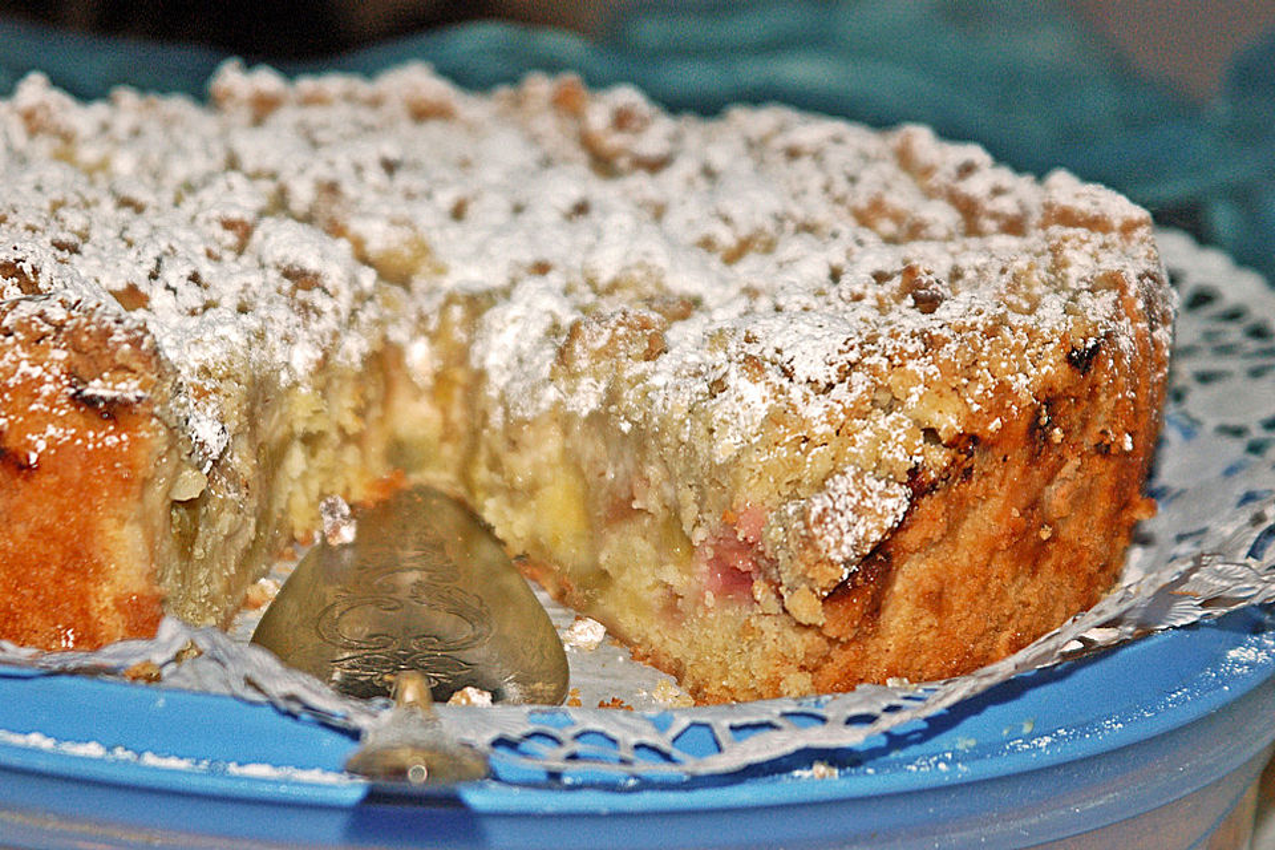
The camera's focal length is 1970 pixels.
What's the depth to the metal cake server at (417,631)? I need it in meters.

0.340 meters

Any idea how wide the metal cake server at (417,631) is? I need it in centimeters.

5.0 centimeters

